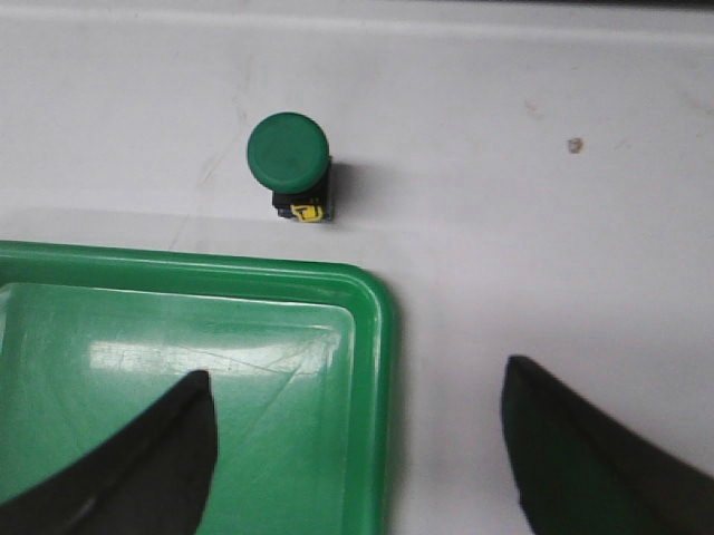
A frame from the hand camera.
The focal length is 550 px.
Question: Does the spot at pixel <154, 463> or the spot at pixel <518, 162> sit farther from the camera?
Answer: That would be the spot at pixel <518, 162>.

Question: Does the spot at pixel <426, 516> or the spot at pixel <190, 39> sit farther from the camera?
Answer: That would be the spot at pixel <190, 39>.

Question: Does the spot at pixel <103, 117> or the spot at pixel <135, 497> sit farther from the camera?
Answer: That would be the spot at pixel <103, 117>.

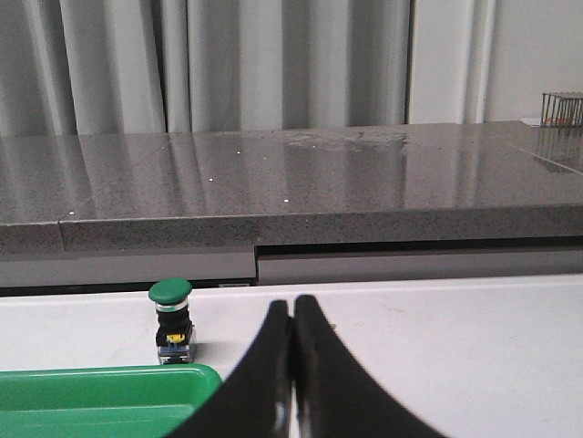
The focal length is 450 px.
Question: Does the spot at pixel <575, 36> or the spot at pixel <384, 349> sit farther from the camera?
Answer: That would be the spot at pixel <575, 36>.

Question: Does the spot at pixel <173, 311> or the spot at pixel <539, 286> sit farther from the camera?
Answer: That would be the spot at pixel <539, 286>.

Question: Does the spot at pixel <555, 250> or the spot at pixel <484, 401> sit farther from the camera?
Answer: That would be the spot at pixel <555, 250>.

